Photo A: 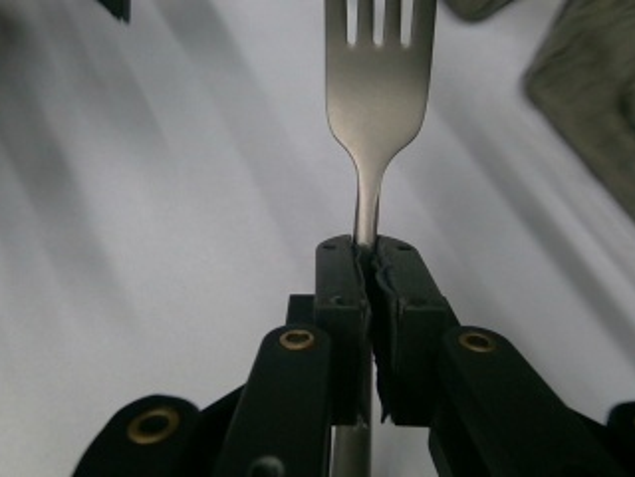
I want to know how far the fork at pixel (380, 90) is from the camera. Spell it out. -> Nine centimetres
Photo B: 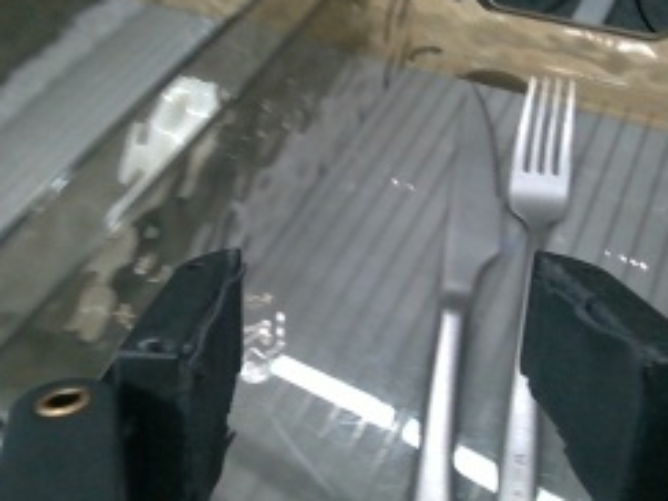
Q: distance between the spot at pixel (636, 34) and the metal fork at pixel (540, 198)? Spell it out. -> Nine centimetres
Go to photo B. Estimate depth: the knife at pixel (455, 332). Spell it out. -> Twenty-two centimetres
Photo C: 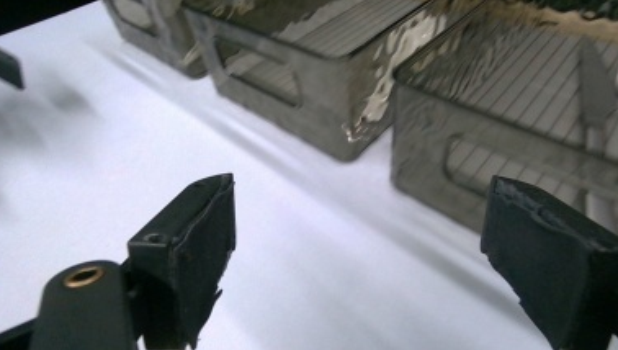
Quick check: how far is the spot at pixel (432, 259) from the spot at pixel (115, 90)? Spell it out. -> Thirty-one centimetres
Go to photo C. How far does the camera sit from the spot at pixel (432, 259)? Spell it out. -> Eighteen centimetres
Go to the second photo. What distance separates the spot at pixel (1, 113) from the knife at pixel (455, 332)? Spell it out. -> Twenty-seven centimetres
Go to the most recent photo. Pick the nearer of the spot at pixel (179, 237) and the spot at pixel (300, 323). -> The spot at pixel (179, 237)
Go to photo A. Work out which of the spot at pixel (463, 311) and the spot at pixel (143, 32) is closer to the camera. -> The spot at pixel (463, 311)
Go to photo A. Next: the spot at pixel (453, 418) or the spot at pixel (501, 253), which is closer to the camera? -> The spot at pixel (453, 418)
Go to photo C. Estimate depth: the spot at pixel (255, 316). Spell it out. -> Seventeen centimetres
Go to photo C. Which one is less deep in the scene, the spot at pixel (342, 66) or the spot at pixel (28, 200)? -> The spot at pixel (342, 66)
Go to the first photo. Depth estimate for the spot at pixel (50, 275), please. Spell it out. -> Seventeen centimetres
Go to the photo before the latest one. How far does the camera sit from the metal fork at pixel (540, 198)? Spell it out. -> Twenty-four centimetres
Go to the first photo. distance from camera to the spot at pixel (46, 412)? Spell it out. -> Sixteen centimetres
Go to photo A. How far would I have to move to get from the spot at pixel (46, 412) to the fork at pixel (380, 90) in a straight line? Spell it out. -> Sixteen centimetres
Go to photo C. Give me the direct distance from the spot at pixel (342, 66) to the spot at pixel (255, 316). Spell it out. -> Thirteen centimetres
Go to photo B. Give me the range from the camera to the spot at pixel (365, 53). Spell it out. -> Twenty-seven centimetres
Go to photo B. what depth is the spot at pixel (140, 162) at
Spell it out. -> Twenty centimetres
